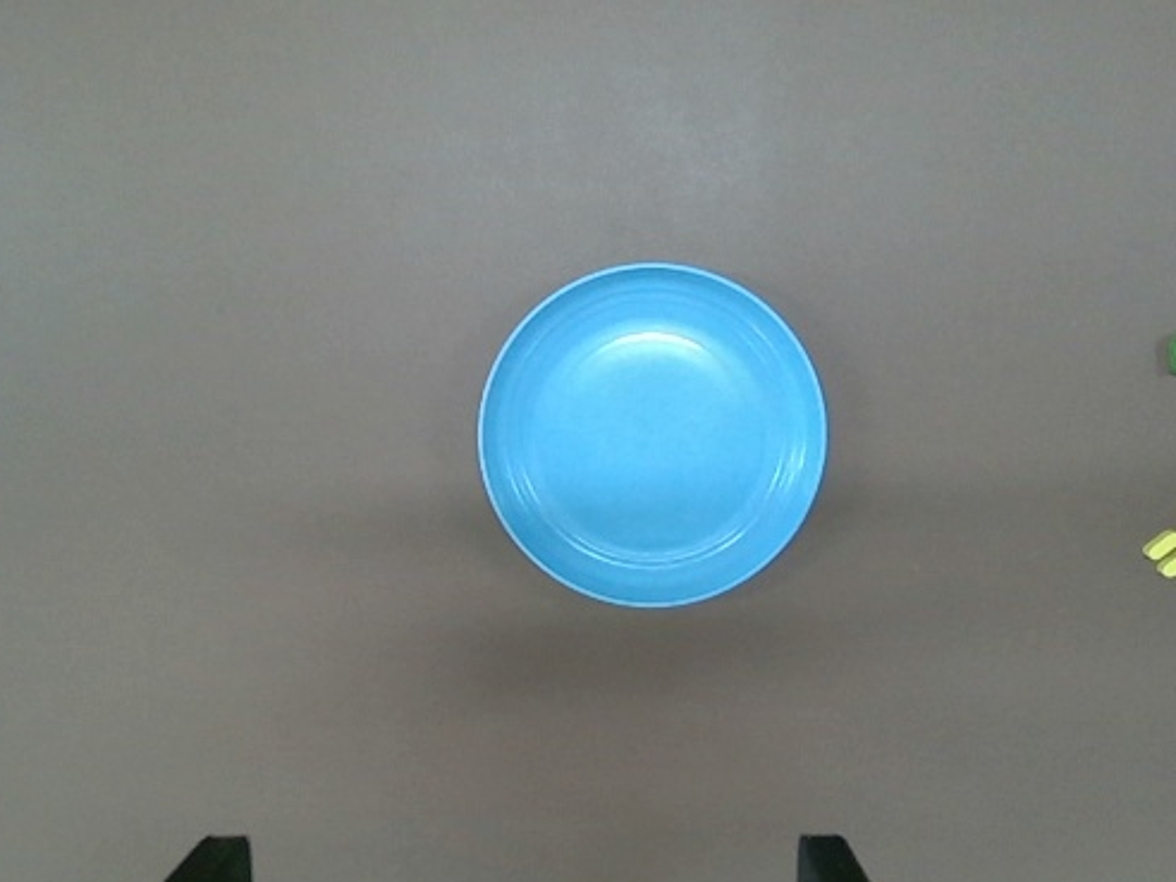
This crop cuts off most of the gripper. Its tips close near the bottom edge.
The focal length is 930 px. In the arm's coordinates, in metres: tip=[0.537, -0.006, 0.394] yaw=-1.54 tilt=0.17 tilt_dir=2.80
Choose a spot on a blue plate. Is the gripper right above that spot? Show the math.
Blue plate: pixel (648, 438)
Where the gripper would land: (607, 449)
Offset right in the image ≈ 0.024 m
Offset up in the image ≈ 0.006 m
Image right, in the arm's axes = (cos(yaw), sin(yaw)) = (cos(-1.54), sin(-1.54)) = (0.031, -1.000)
Image up, in the arm's axes = (-sin(yaw), cos(yaw)) = (1.000, 0.031)
Move = offset right * image right + offset up * image up = 0.024 * (0.031, -1.000) + 0.006 * (1.000, 0.031) = (0.007, -0.024) m
Goal = tip + move = (0.537, -0.006) + (0.007, -0.024) = (0.544, -0.030) m
Length of the move = sqrt(0.007^2 + (-0.024)^2) = 0.025 m
Lined up (within 0.02 m)? 0.025 >= 0.02, so no
